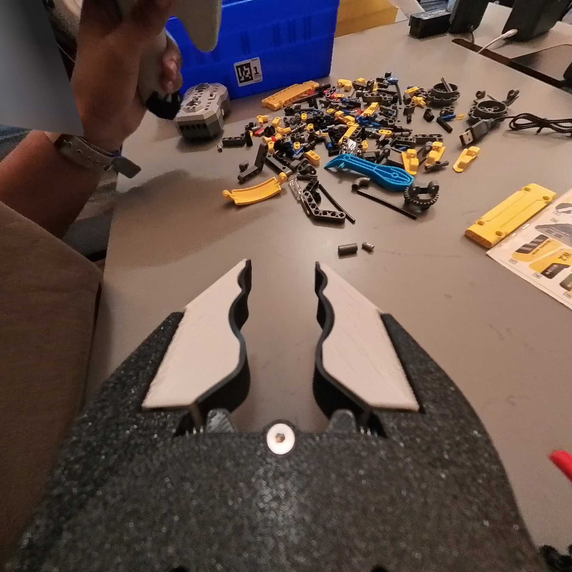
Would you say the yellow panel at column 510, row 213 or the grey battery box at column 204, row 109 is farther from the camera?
grey battery box

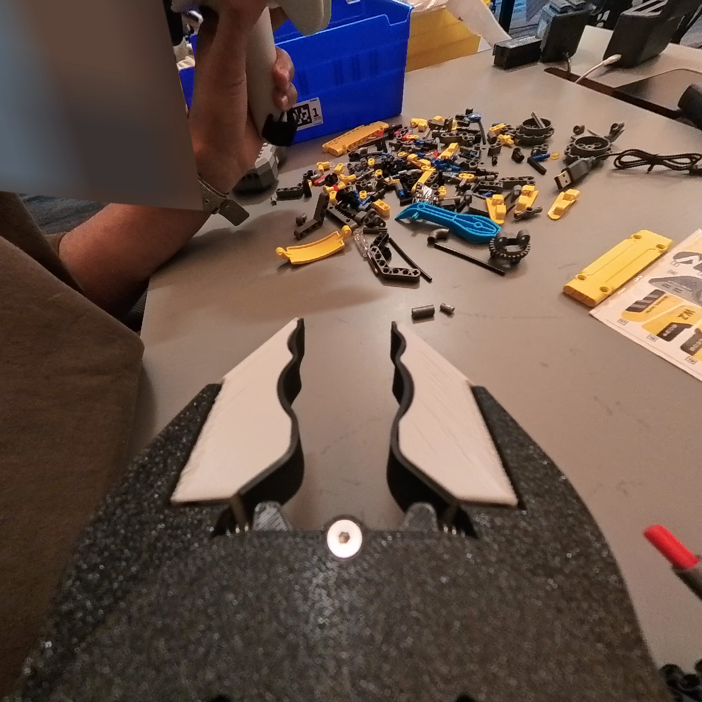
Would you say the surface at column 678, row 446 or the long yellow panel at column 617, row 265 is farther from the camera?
long yellow panel at column 617, row 265

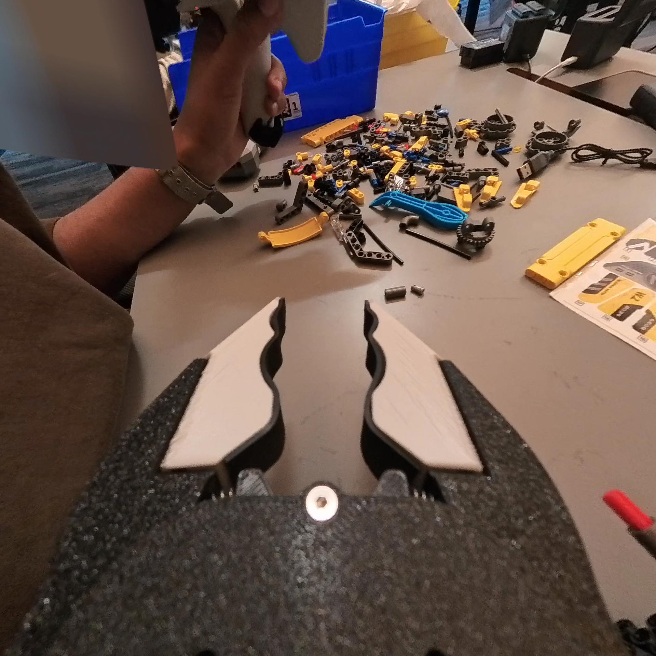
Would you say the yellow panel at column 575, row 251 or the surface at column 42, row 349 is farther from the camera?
yellow panel at column 575, row 251

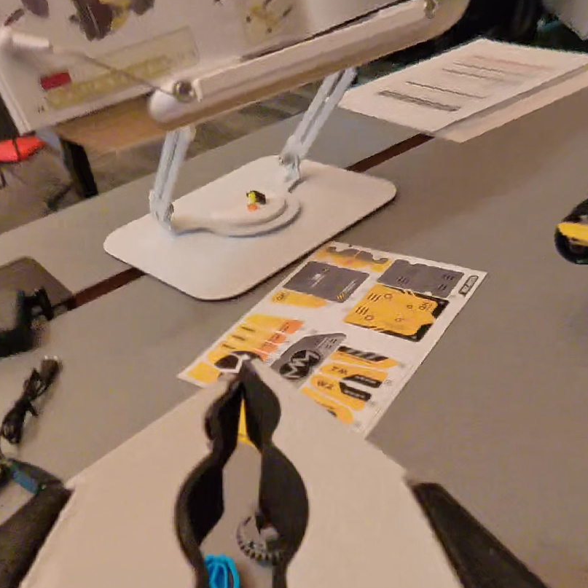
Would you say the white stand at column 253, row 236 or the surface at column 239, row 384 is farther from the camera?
white stand at column 253, row 236

